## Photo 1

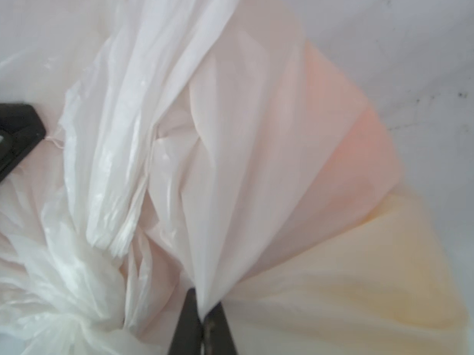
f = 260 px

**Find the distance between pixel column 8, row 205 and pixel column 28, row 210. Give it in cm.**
0.9

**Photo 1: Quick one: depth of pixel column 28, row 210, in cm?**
9.7

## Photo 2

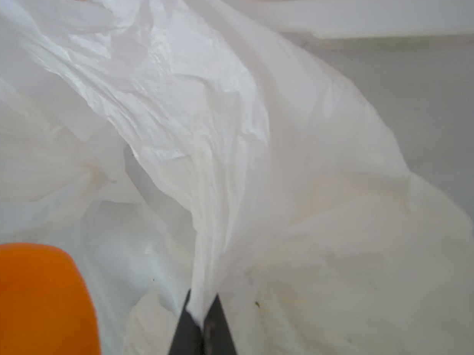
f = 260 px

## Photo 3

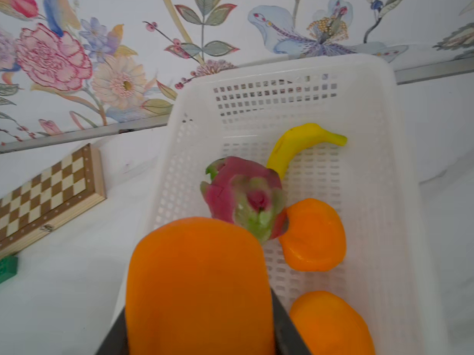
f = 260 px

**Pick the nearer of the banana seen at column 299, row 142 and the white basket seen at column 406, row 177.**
white basket

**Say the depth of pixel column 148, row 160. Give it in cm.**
46.5

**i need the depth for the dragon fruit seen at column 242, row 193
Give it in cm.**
25.4

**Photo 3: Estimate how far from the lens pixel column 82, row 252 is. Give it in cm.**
41.7

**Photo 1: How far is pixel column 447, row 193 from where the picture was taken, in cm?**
16.2

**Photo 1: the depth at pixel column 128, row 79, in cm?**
7.5

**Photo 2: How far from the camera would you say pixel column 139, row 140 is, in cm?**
10.6

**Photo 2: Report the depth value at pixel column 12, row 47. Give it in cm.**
9.6

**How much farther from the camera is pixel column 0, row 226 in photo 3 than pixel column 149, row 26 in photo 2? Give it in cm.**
35.0

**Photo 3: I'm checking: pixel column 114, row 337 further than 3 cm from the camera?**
Yes.

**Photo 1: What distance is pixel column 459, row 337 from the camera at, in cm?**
16.1

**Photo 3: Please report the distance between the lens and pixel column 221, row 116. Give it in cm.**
40.6

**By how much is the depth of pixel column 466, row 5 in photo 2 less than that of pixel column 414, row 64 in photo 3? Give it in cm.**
34.0

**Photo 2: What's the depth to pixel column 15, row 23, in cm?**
9.2

